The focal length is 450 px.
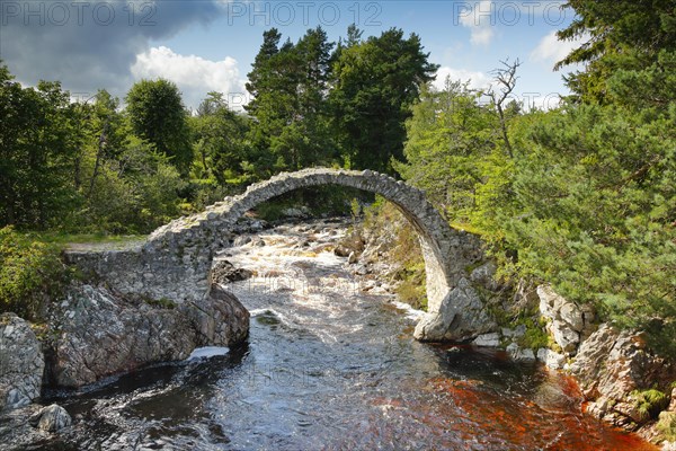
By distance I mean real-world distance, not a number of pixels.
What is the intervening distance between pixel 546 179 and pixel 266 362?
10195 millimetres

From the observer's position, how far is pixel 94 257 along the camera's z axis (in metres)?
14.3

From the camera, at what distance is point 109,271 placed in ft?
47.3

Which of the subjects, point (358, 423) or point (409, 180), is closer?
point (358, 423)

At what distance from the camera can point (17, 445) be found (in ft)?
31.6

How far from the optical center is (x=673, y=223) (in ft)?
33.7

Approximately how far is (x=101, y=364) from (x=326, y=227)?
27283 millimetres

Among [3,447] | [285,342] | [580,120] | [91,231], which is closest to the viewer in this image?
[3,447]

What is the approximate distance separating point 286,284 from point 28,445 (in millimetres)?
14874

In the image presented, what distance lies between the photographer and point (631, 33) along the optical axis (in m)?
12.6

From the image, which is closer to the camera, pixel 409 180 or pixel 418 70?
pixel 409 180

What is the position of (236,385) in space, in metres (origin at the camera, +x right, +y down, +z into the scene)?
(-3.00, 4.69, 13.35)

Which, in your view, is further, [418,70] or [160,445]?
[418,70]

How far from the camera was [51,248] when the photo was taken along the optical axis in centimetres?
1373

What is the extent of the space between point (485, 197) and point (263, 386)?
10035 millimetres

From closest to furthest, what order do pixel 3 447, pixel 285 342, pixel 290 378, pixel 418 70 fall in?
pixel 3 447, pixel 290 378, pixel 285 342, pixel 418 70

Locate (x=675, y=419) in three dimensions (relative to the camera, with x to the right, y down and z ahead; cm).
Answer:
(733, 422, 986)

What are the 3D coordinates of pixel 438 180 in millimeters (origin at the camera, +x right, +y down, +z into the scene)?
(4891, -2159, 22031)

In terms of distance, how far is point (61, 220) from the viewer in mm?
18438

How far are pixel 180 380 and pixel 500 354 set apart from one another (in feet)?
34.4

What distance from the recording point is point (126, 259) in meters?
14.6

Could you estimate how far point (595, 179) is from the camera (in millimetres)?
11492

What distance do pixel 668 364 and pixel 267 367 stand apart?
11009mm
